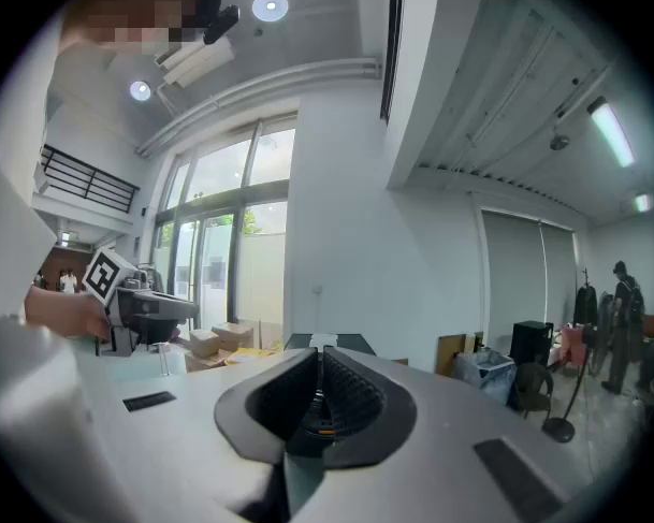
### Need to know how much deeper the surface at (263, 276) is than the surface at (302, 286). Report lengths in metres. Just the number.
0.40

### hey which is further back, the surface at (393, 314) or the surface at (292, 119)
surface at (292, 119)

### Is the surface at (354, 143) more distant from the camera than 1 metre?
yes

